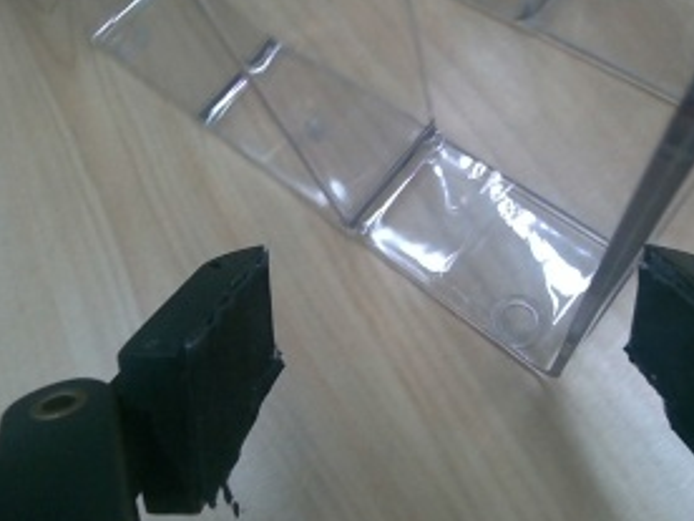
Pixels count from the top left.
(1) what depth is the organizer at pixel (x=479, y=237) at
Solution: 17.4 centimetres
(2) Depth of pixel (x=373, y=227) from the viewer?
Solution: 18.5 centimetres
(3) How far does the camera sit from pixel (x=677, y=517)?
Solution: 13.4 centimetres
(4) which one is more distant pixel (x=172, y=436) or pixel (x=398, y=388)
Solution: Pixel (x=398, y=388)
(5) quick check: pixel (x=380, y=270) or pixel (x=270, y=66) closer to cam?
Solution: Pixel (x=380, y=270)
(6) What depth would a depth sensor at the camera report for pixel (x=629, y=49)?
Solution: 18.0 centimetres
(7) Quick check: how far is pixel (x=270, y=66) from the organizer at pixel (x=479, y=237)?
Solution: 11.2 centimetres
